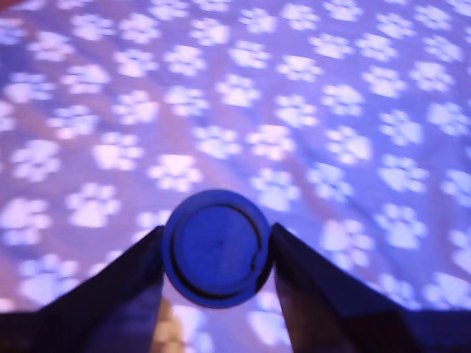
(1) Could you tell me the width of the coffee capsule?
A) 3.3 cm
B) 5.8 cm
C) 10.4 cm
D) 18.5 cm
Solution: A
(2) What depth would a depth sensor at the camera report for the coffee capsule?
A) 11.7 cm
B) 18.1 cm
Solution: A
